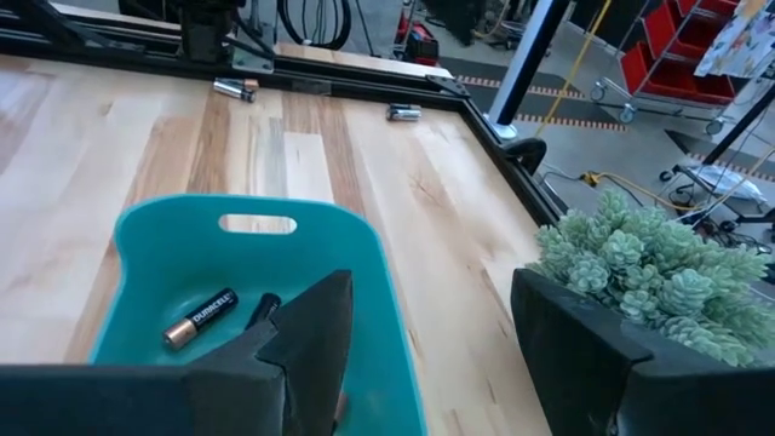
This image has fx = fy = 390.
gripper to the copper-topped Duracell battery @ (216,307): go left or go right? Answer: From what I can see, left.
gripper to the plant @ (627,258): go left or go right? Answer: From what I can see, right.
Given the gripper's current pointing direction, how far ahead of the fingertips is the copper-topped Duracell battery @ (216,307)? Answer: 4.7 in forward.
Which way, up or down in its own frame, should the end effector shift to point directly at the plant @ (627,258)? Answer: Go down.
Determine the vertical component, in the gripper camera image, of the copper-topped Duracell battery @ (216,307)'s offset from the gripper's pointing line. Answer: A correction of 3.4 in down.
